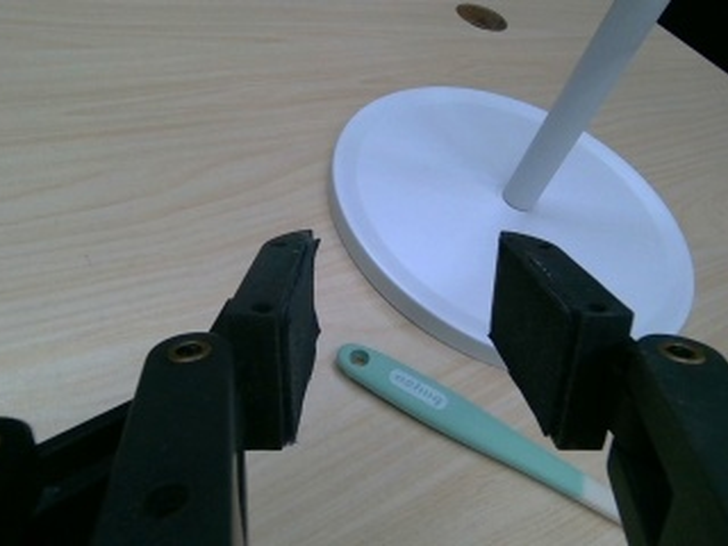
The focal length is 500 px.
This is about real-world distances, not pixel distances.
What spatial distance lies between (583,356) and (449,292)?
0.471 feet

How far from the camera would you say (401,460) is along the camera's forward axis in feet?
0.597

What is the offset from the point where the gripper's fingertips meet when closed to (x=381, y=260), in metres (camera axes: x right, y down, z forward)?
(-0.004, -0.008, 0.113)

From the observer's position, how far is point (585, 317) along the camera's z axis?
3.03 inches

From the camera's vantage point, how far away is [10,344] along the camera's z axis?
178 mm

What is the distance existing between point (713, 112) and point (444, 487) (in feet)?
1.448

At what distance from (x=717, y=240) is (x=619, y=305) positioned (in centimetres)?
30.1

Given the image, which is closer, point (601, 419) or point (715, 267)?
point (601, 419)

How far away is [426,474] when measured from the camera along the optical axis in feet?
0.594

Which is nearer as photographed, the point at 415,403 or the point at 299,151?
the point at 415,403

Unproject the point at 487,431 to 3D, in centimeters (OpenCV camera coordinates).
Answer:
(4.8, 6.1, 18.9)

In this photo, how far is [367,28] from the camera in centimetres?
38.3

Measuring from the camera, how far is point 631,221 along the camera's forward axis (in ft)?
0.939

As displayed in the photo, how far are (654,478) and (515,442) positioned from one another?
0.126m

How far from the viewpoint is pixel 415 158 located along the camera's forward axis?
0.907ft

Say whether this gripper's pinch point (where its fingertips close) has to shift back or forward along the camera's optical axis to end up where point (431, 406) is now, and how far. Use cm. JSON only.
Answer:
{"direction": "forward", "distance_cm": 7.8}

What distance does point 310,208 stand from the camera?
251 mm

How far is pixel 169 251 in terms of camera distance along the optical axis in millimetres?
217

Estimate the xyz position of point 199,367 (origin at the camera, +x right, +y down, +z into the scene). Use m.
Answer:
(-0.024, 0.013, 0.071)

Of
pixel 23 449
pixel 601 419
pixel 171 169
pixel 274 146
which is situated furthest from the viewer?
pixel 274 146

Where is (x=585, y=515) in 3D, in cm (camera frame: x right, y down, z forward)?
(8.4, 9.2, 18.4)

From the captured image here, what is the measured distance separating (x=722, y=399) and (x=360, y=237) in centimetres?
17.7

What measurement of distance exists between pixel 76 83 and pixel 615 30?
0.885 feet

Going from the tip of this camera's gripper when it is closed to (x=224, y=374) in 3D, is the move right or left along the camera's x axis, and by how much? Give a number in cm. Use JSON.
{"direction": "left", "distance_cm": 3.1}

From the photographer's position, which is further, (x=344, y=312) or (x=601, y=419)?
(x=344, y=312)

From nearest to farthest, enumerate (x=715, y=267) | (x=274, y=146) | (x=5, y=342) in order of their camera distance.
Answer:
(x=5, y=342), (x=274, y=146), (x=715, y=267)

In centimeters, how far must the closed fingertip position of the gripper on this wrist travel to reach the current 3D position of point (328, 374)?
9.7
